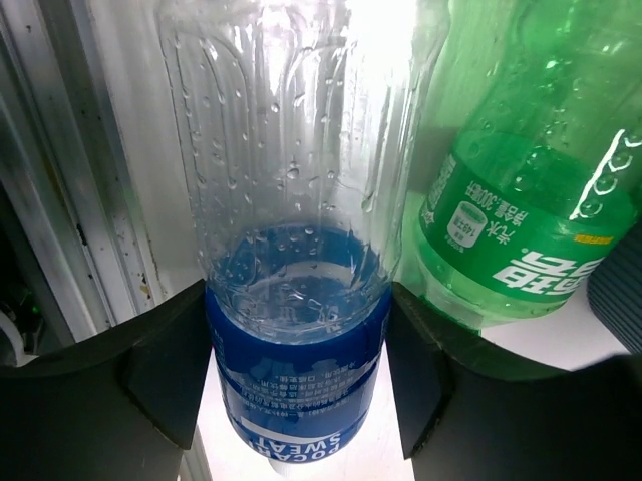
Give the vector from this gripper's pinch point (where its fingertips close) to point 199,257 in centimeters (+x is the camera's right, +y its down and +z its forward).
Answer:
(-3.9, -1.2, 0.2)

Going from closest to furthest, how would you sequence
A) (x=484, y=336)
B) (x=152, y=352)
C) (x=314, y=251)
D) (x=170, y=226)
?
(x=152, y=352), (x=314, y=251), (x=170, y=226), (x=484, y=336)

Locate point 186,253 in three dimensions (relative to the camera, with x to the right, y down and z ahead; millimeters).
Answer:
(-50, 3, 153)

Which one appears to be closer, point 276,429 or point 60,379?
point 60,379

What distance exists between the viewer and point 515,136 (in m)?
0.109

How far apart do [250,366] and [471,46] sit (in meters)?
0.125

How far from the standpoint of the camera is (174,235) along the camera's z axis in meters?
0.148

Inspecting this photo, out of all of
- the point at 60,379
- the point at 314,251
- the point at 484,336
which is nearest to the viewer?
the point at 60,379

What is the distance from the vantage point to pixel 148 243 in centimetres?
14.8

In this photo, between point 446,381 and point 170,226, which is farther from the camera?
point 170,226

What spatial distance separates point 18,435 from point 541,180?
0.411ft

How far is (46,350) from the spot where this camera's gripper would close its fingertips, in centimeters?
10.7

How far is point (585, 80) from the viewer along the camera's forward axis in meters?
0.096

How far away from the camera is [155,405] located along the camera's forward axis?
9.3 cm

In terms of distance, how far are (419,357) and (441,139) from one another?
0.088 metres

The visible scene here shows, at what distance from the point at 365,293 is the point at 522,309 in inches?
2.24

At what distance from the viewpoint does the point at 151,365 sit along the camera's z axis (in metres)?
0.090

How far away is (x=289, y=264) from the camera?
11.3cm

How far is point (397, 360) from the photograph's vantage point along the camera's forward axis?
0.396 ft

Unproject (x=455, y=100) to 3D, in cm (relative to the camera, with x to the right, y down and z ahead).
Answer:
(5.1, -5.2, 14.1)

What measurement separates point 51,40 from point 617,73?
147 mm

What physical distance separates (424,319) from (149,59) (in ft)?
0.352

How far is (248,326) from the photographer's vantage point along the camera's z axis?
0.109 metres

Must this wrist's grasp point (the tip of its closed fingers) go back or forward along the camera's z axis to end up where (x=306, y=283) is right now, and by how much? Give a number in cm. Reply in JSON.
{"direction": "back", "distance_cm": 3.7}

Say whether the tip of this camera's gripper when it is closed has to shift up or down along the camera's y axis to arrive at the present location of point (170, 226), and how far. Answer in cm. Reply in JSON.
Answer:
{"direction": "up", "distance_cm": 2.3}

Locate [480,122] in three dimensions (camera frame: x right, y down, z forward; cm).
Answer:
(5.1, -3.7, 11.8)
